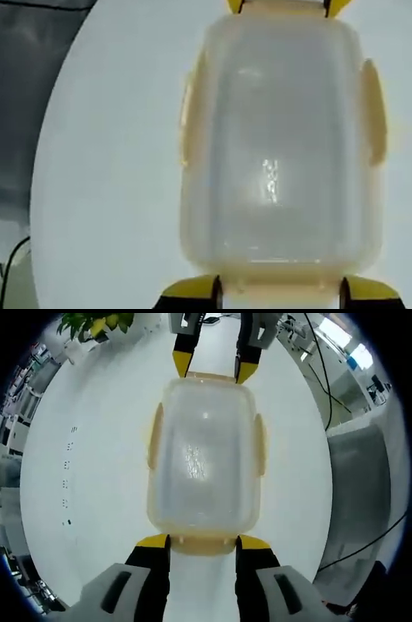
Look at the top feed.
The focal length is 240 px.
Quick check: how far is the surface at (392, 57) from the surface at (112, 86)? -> 31.9 cm
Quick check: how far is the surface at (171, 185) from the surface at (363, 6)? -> 32.1 cm
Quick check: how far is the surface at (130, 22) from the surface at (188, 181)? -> 24.1 cm
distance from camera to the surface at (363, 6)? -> 22.3 cm
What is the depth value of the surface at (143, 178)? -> 21.5 cm
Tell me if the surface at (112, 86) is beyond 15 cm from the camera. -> yes
